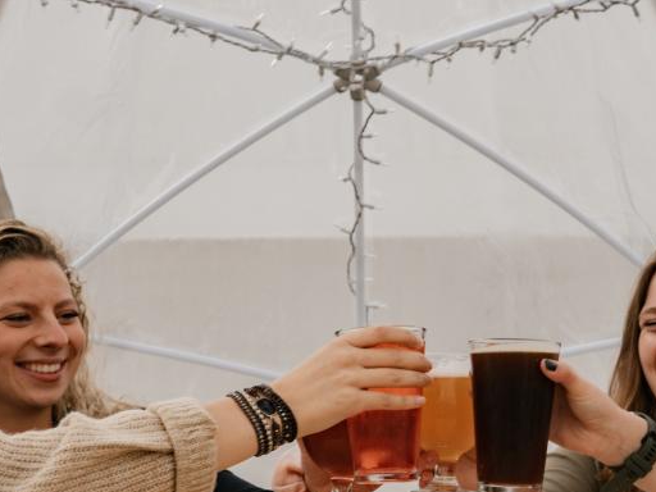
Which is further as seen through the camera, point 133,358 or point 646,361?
point 133,358

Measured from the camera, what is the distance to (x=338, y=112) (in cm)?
595

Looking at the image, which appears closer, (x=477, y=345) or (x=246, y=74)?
(x=477, y=345)

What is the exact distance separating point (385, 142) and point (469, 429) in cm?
362

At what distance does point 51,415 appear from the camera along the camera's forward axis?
387 cm

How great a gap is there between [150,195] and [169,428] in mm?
3930

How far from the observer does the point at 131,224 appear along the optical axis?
19.6 feet

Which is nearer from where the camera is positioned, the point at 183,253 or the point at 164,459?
the point at 164,459

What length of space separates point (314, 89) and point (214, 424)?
153 inches

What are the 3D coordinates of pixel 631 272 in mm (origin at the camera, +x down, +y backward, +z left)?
(99, -5951, -1137)

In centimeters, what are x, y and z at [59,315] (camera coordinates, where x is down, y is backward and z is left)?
(17, -391, 66)

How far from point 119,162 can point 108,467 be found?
12.8ft

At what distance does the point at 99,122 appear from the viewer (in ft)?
19.0

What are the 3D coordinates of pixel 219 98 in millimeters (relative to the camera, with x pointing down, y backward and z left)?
(-545, -5908, 400)

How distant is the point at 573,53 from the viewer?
5733 millimetres

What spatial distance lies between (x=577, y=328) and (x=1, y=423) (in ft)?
9.35

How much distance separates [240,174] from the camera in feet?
19.8

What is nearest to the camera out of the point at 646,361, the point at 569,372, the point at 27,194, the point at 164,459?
the point at 164,459

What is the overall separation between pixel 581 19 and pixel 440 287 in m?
1.12

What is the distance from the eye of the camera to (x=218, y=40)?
19.2 ft

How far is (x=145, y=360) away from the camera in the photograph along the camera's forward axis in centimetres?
611

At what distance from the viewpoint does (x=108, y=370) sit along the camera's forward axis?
6078mm

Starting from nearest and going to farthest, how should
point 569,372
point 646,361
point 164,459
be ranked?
1. point 164,459
2. point 569,372
3. point 646,361
